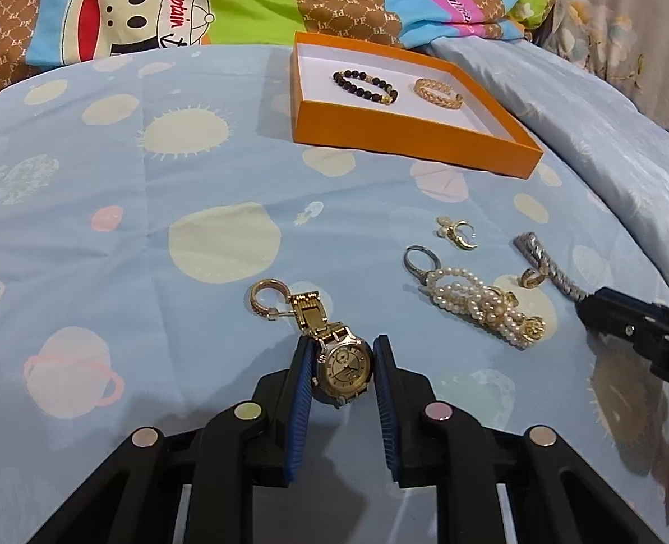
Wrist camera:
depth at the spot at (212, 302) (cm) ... 13.8
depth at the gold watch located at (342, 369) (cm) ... 11.1
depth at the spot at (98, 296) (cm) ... 12.6
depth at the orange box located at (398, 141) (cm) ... 22.4
